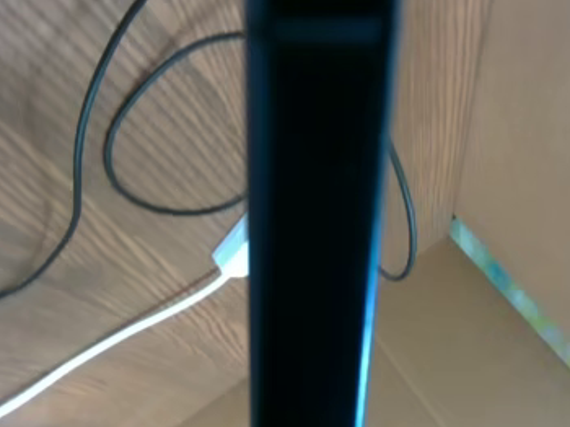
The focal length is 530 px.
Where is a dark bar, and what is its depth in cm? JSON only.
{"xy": [321, 20], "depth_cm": 4.0}
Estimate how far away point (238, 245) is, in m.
0.525
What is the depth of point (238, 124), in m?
0.417
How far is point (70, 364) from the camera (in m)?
0.551
